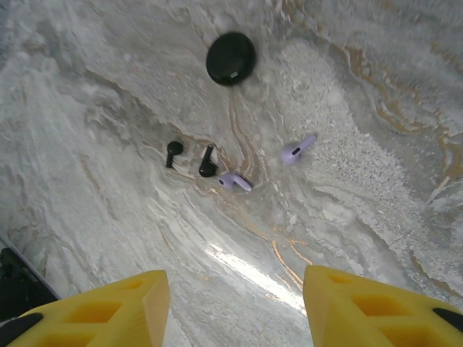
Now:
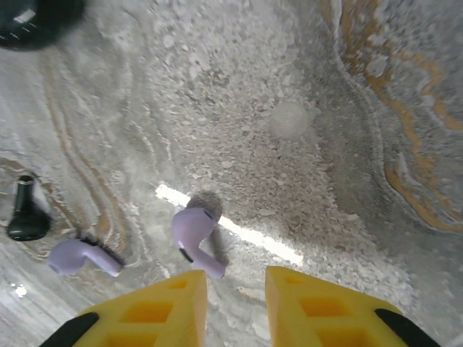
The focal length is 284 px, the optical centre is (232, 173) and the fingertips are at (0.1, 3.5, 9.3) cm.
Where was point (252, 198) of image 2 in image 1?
[320, 135]
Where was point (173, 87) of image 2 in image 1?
[286, 93]
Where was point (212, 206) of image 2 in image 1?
[301, 142]
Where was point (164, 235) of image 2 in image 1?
[276, 163]
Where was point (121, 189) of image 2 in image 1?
[257, 143]
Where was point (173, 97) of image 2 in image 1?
[286, 97]
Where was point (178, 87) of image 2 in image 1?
[288, 93]
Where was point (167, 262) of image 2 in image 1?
[276, 180]
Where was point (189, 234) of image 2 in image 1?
[289, 161]
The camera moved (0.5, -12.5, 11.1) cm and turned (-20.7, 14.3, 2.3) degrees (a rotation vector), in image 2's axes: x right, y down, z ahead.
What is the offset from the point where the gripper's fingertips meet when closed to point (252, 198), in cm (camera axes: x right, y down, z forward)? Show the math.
Match in image 1: (320, 135)
Lens distortion: small
Without the rotation = (320, 135) rotated by (20.7, -14.3, -2.3) degrees = (248, 22)
Disparity in y = 22 - 198 = -176 px
Pixels from centre = 22 - 173 = -151 px
Depth = (focal length * move down - pixels from centre * move ahead) / disparity = (284 * (-12.5) - (-151) * 11.1) / (-176) = (-3550 - (-1676.1)) / (-176) = -1873.9 / (-176) = 10.6 cm
Right of the camera = (x - centre x) * depth / focal length = (252 - 232) * 10.6 / 284 = 0.7 cm
Down from the camera = (y - centre y) * depth / focal length = (198 - 173) * 10.6 / 284 = 0.9 cm
From the fingertips = (right, down, depth) - fingertips = (0.7, 0.9, 10.6) - (0.1, 3.5, 9.3) = (0.6, -2.6, 1.3) cm
Between the fingers? no
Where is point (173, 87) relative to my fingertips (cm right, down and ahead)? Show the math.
Match in image 1: (286, 93)
Lens distortion: small
Without the rotation = (286, 93) rotated by (20.7, -14.3, -2.3) degrees = (211, -36)
Disparity in y = -36 - 87 = -123 px
Pixels from centre = -36 - 173 = -209 px
Depth = (focal length * move down - pixels from centre * move ahead) / disparity = (284 * (-12.5) - (-209) * 11.1) / (-123) = (-3550 - (-2319.9)) / (-123) = -1230.1 / (-123) = 10.0 cm
Right of the camera = (x - centre x) * depth / focal length = (173 - 232) * 10.0 / 284 = -2.1 cm
Down from the camera = (y - centre y) * depth / focal length = (87 - 173) * 10.0 / 284 = -3.0 cm
From the fingertips = (right, down, depth) - fingertips = (-2.1, -3.0, 10.0) - (0.1, 3.5, 9.3) = (-2.2, -6.5, 0.7) cm
Between the fingers? no
